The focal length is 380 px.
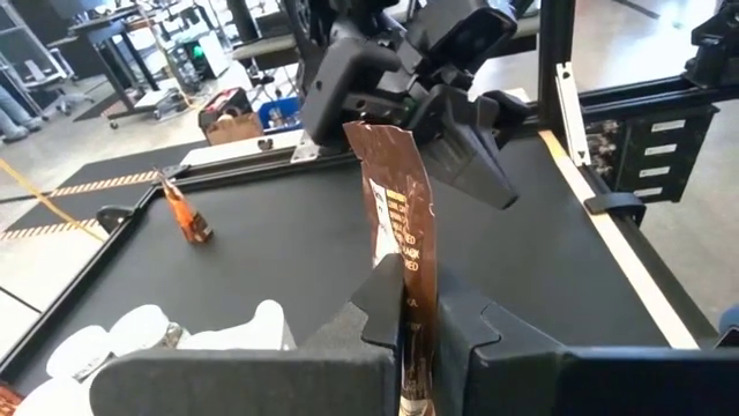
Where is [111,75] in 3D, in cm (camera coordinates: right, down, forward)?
(-273.4, -142.5, 387.2)

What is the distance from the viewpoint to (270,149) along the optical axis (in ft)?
2.529

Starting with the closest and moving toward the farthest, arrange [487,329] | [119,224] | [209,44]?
1. [487,329]
2. [119,224]
3. [209,44]

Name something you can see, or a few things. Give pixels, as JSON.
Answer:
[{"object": "packet", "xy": [410, 305]}]

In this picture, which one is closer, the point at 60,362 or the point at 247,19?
the point at 60,362

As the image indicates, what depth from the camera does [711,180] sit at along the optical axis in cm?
163.0

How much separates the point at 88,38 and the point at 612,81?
4579 mm

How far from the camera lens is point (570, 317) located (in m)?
0.355

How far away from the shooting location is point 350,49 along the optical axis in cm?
19.7

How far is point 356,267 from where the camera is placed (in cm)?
46.5

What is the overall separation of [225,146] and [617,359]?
2.991 feet

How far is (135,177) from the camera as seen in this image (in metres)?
2.927

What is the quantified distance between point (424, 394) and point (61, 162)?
15.272ft

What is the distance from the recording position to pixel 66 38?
3.662 meters

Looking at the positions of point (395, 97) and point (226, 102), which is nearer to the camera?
point (395, 97)

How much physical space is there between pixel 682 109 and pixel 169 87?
482.0 cm

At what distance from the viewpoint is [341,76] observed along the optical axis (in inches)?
7.96

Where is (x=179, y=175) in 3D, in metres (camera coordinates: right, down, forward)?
(-0.390, -0.074, 0.752)
